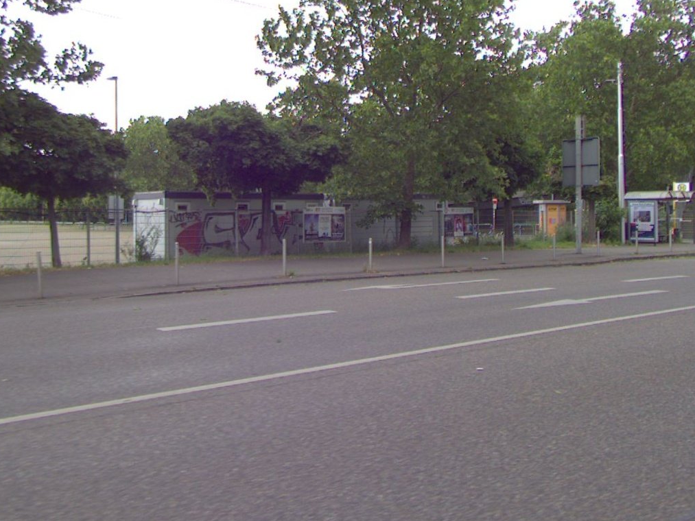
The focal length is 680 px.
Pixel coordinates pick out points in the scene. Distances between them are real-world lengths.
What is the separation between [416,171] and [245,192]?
21.0 feet

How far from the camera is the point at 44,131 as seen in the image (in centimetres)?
1520

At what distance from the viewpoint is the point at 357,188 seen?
24096 mm

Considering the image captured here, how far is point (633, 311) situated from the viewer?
10.1 m

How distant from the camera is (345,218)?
2838cm

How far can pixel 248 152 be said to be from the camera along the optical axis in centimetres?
1846

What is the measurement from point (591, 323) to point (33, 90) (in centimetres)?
1452

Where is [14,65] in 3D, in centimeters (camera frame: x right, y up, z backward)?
(-735, 413, -1385)

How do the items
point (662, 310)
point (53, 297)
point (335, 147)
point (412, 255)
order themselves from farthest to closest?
point (412, 255) → point (335, 147) → point (53, 297) → point (662, 310)

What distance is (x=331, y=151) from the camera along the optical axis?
20167 millimetres

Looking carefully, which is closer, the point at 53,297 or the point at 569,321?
the point at 569,321

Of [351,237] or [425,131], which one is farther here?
[351,237]

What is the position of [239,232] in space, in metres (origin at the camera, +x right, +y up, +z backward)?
(-3.52, 0.87, -21.53)

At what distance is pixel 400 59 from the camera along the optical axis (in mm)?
21925

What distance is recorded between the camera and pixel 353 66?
92.0 ft

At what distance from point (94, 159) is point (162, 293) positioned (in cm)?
611

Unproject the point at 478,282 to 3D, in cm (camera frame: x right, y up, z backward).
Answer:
(258, -41, -1425)

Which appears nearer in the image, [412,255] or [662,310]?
[662,310]

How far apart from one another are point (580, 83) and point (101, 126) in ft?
131

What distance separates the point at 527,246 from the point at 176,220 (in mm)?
13358

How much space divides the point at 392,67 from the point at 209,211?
759cm

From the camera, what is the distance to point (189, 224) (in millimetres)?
23211

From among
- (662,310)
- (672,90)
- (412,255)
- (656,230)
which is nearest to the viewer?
(662,310)
